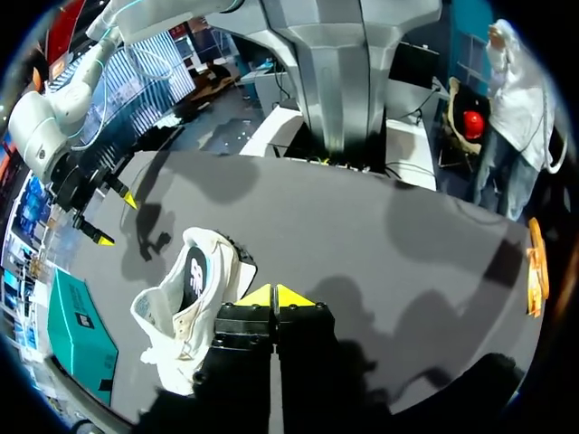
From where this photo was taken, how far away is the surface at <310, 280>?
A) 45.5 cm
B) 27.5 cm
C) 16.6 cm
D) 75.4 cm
B

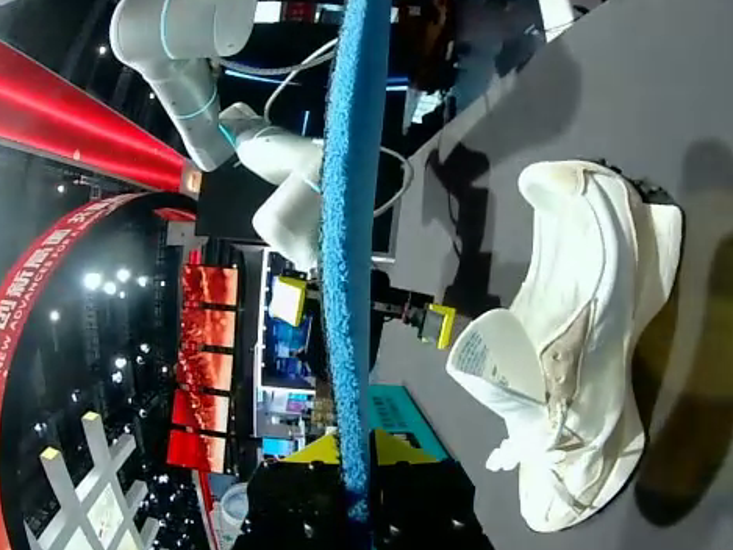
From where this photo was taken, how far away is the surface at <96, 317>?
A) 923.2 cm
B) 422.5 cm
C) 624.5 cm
B

